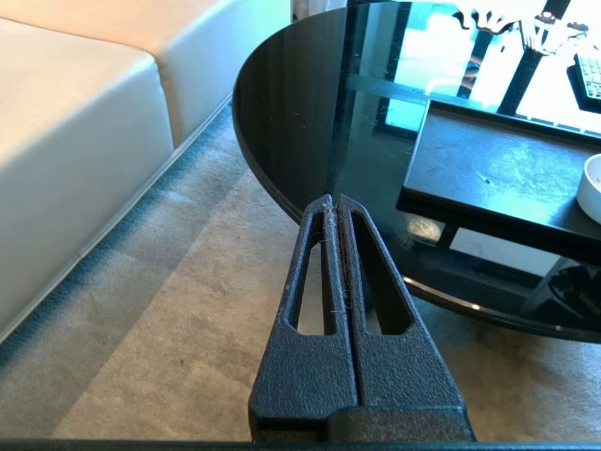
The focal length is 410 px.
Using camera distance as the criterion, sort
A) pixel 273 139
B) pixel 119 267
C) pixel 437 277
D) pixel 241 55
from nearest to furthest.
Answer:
pixel 437 277
pixel 273 139
pixel 119 267
pixel 241 55

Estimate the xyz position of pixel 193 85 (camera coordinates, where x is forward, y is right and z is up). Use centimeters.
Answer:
(107.7, -28.1, 36.5)

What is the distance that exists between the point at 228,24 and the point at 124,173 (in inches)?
21.36

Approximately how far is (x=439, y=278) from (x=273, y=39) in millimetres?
632

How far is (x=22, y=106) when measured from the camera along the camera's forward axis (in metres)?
0.696

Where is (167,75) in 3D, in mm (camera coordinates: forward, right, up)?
(961, -310, 349)

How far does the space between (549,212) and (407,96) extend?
1.056ft

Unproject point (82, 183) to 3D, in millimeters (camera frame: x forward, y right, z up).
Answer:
(785, -419, 79)

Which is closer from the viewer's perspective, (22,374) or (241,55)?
(22,374)

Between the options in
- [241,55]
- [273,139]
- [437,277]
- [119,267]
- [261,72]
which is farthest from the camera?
[241,55]

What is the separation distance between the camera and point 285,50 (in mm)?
826

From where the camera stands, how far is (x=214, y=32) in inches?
43.37

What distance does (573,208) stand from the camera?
1.771 ft

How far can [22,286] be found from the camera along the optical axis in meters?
0.716

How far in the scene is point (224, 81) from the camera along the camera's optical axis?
4.097ft

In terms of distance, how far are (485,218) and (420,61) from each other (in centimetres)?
45.2

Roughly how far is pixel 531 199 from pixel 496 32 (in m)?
0.610

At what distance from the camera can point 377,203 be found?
0.538 m

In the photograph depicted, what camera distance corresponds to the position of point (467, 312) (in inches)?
16.96

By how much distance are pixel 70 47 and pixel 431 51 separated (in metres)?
0.768

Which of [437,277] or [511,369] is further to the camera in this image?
[511,369]

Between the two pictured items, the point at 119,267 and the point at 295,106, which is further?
the point at 119,267

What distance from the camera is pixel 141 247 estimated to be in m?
1.049
